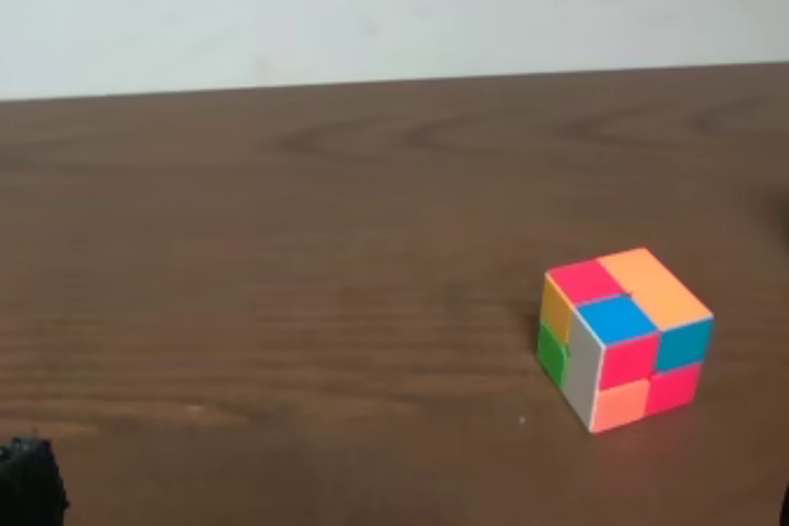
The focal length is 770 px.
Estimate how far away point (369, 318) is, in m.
0.374
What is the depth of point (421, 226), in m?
0.442
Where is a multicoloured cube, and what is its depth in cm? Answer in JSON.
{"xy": [625, 325], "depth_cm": 29.1}
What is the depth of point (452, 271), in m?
0.404
